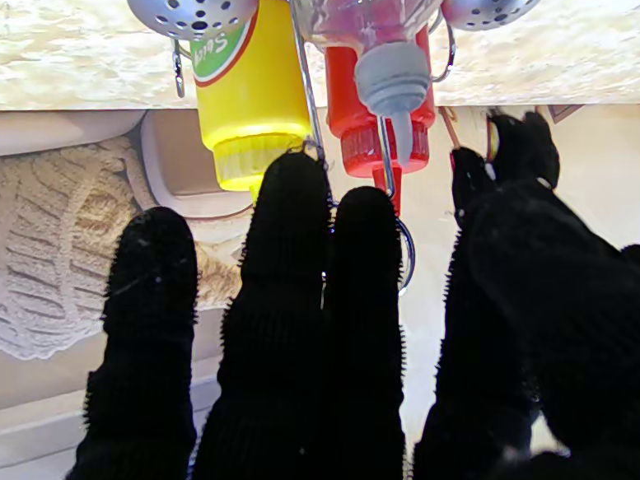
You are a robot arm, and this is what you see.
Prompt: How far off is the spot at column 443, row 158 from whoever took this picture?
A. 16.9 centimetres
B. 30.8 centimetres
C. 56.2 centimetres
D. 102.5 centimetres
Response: C.

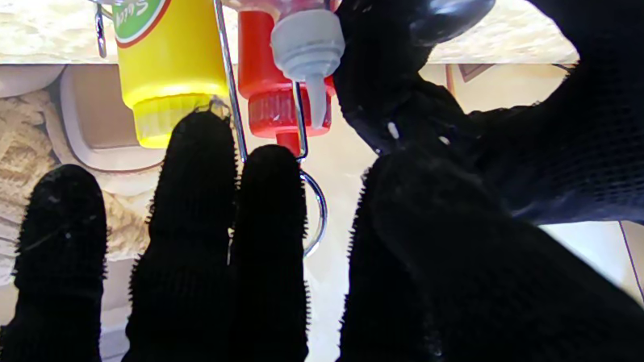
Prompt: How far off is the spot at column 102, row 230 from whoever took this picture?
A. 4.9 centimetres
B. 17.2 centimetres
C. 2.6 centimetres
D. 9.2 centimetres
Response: D.

